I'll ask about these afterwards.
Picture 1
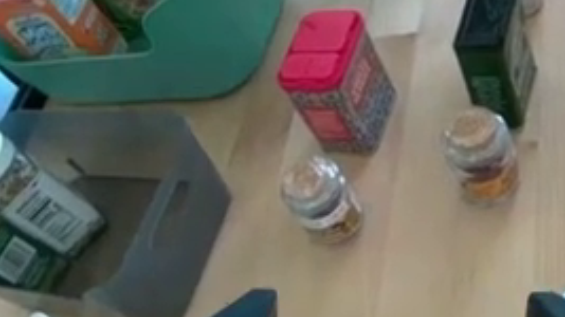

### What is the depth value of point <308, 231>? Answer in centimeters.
About 45.1cm

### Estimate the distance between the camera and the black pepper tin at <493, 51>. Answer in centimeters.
About 39.6cm

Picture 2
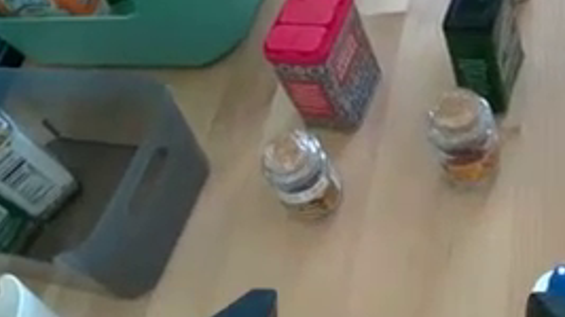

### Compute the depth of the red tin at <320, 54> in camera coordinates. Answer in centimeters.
About 43.3cm

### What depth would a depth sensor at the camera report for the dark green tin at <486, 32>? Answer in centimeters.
About 39.3cm

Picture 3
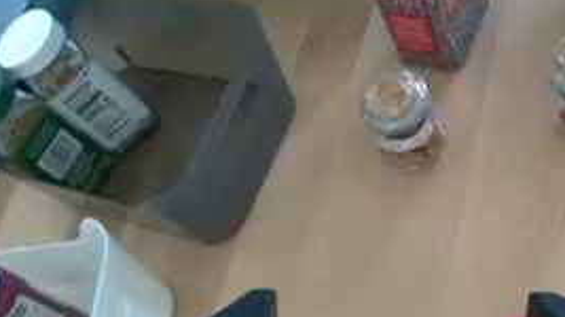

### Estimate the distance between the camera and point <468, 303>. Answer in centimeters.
About 36.3cm

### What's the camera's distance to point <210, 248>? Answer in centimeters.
About 45.1cm

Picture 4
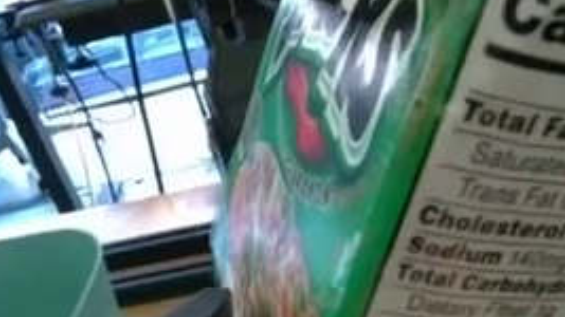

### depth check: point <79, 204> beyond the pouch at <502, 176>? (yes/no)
Yes

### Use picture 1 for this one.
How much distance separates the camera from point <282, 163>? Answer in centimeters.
About 52.2cm

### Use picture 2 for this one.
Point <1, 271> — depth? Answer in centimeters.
About 52.1cm

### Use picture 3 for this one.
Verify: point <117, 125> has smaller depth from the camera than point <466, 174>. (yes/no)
No

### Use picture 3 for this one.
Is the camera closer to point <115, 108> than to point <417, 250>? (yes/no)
No

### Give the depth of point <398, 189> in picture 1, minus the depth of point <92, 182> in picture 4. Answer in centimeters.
-198.0cm

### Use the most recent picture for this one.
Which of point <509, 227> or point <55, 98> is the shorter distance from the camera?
Point <509, 227>

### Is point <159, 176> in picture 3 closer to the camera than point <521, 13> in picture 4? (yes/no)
No

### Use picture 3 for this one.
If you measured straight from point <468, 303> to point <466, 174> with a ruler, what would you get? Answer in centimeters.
About 8.0cm

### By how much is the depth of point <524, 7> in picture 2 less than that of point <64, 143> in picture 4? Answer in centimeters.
205.4cm

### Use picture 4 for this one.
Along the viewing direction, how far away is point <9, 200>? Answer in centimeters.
About 280.9cm

